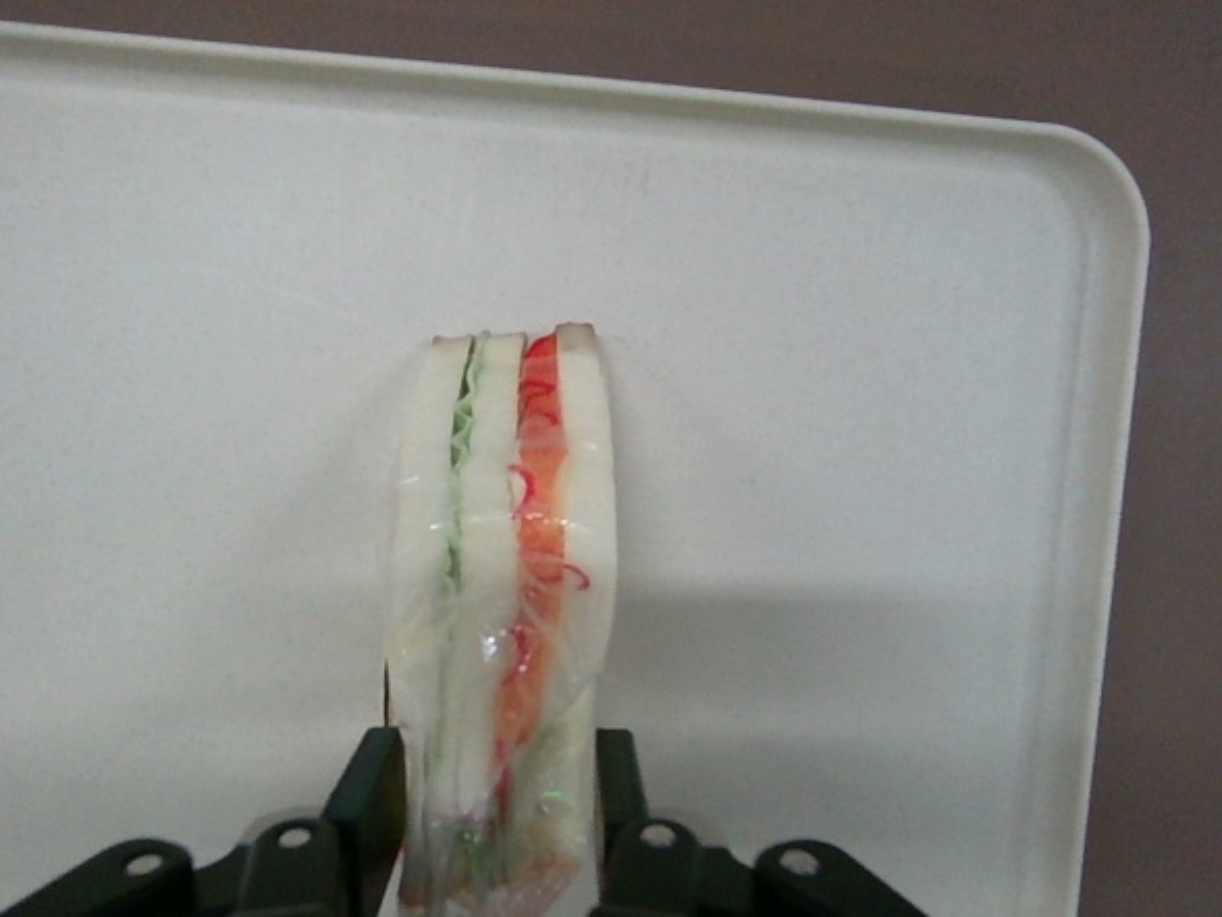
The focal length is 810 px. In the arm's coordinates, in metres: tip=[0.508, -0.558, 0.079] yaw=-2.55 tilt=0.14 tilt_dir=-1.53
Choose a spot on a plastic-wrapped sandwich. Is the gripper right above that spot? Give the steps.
Plastic-wrapped sandwich: at (506, 522)
Going straight down, the gripper lands at: (502, 767)
Error right in the image ≈ 0.002 m
Error up in the image ≈ 0.051 m
Image right, in the arm's axes = (cos(yaw), sin(yaw)) = (cos(-2.55), sin(-2.55)) = (-0.830, -0.558)
Image up, in the arm's axes = (-sin(yaw), cos(yaw)) = (0.558, -0.830)
Move = error right × image right + error up × image up = 0.002 × (-0.830, -0.558) + 0.051 × (0.558, -0.830) = (0.027, -0.043) m
Target = tip + move = (0.508, -0.558) + (0.027, -0.043) = (0.535, -0.601) m
Length of the move = √(0.027² + (-0.043)²) = 0.051 m
Lined up (within 0.02 m)? 0.051 ≥ 0.02, so no
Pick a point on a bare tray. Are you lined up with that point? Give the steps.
Bare tray: at (888, 312)
Going straight down, the gripper lands at: (502, 767)
Error right in the image ≈ 0.115 m
Error up in the image ≈ 0.106 m
Image right, in the arm's axes = (cos(yaw), sin(yaw)) = (cos(-2.55), sin(-2.55)) = (-0.830, -0.558)
Image up, in the arm's axes = (-sin(yaw), cos(yaw)) = (0.558, -0.830)
Move = error right × image right + error up × image up = 0.115 × (-0.830, -0.558) + 0.106 × (0.558, -0.830) = (-0.036, -0.152) m
Target = tip + move = (0.508, -0.558) + (-0.036, -0.152) = (0.472, -0.710) m
Length of the move = √((-0.036)² + (-0.152)²) = 0.156 m
Lined up (within 0.02 m)? 0.156 ≥ 0.02, so no
